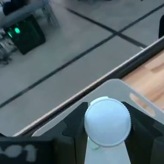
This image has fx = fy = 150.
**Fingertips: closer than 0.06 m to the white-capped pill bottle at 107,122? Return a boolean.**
true

